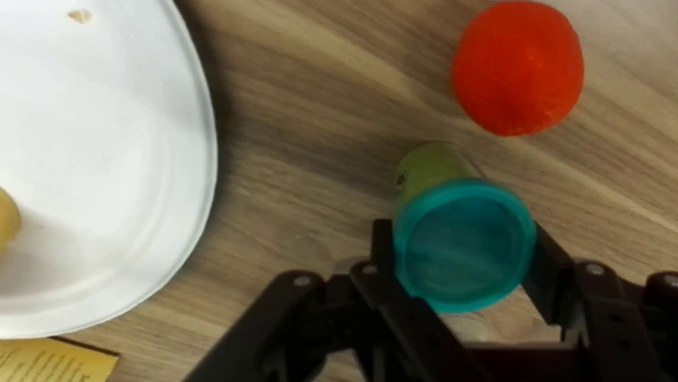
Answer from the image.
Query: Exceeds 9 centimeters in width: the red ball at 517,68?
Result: No
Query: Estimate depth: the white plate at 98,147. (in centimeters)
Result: 18.0 centimeters
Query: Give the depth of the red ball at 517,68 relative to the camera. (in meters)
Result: 0.128 meters
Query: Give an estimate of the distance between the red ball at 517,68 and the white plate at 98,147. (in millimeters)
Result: 164 millimeters
